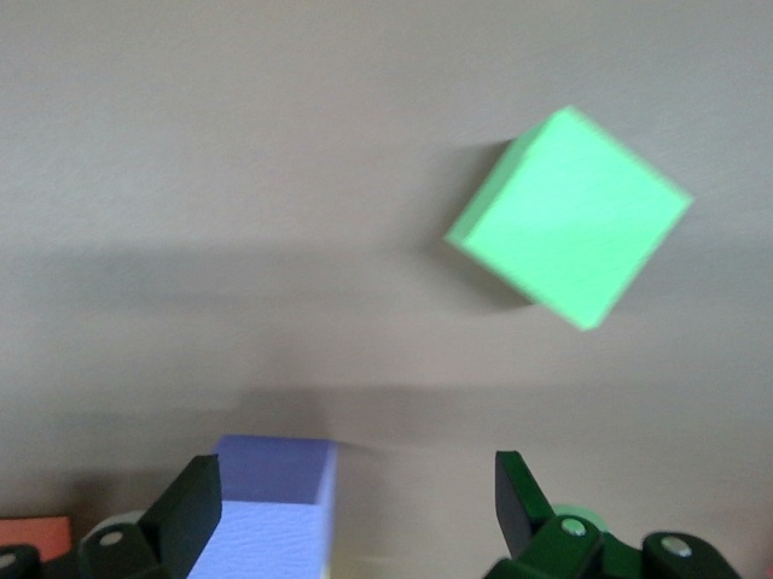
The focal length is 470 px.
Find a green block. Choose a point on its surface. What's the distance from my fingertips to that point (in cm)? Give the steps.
Where the fingertips would meet: pixel (358, 461), depth ~ 16.4 cm
Green block: pixel (570, 214), depth ~ 17.6 cm
Ahead = object depth - fingertip depth = 17.6 - 16.4 = 1.2 cm
Right of the fingertips ~ 7.9 cm
Down from the fingertips ~ -8.9 cm
Total distance = sqrt(ahead**2 + right**2 + down**2) = sqrt(1.2**2 + 7.9**2 + (-8.9)**2) = 12.0 cm
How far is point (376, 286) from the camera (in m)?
0.238
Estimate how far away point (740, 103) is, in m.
0.228
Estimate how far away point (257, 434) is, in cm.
24.7
